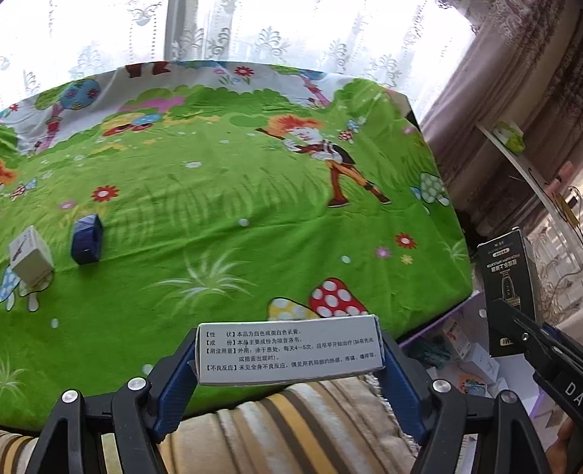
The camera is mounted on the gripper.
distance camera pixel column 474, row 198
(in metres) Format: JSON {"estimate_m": 1.385}
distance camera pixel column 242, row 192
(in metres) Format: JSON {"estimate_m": 0.314}
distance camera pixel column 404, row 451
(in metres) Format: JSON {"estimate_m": 0.124}
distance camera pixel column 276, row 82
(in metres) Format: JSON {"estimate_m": 0.534}
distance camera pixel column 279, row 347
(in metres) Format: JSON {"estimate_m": 0.086}
